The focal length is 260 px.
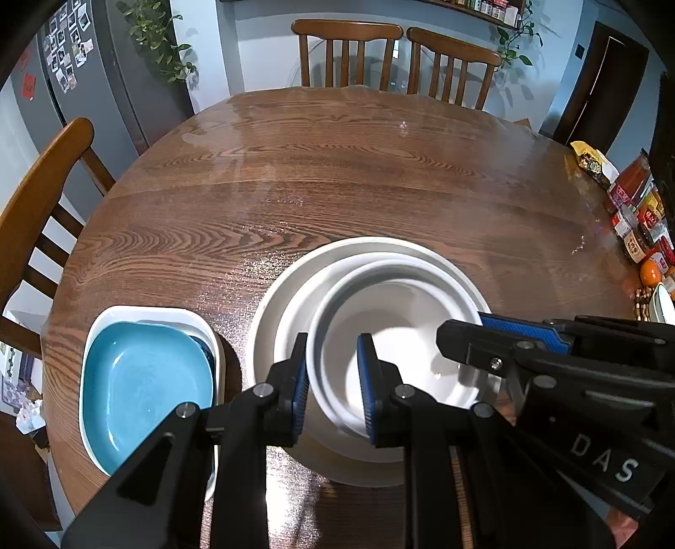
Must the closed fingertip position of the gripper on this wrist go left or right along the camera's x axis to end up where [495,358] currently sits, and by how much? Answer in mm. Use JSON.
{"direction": "right", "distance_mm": 58}

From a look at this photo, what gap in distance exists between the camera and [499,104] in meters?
0.997

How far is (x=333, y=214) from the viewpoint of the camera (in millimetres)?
249

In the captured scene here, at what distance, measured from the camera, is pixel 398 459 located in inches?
3.86

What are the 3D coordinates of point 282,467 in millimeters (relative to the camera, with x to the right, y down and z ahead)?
(-38, 129, 137)

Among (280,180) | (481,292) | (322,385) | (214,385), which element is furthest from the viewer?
(280,180)

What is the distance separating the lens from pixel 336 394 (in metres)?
0.099

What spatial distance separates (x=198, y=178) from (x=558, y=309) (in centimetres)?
45.3

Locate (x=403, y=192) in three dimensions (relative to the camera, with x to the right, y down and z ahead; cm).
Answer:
(7.2, -9.2, 26.9)

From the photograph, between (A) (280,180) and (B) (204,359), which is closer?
(B) (204,359)

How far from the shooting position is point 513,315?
7.81 inches

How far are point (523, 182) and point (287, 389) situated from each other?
0.422m

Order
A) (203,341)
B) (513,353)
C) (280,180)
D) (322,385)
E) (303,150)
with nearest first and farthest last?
(513,353) → (322,385) → (203,341) → (280,180) → (303,150)

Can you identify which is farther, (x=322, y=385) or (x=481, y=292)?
(x=481, y=292)

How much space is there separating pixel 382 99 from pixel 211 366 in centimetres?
50.6

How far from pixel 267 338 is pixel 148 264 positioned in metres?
0.183

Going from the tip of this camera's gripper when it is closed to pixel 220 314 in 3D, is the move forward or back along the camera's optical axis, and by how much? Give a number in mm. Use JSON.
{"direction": "forward", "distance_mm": 62}

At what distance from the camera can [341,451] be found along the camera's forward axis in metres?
0.098

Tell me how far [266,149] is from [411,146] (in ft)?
0.654

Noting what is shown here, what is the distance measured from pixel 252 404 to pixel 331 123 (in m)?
0.388

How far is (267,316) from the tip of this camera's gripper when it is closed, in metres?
0.041

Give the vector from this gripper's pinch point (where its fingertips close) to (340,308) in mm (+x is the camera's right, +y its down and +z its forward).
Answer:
(1, -20, -11)

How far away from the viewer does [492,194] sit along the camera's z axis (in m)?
0.281

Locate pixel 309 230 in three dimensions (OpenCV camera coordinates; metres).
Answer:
(-0.028, -0.043, 0.238)

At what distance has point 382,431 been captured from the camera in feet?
0.218

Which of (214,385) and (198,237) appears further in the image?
(198,237)

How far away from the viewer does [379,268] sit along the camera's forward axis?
0.120 m
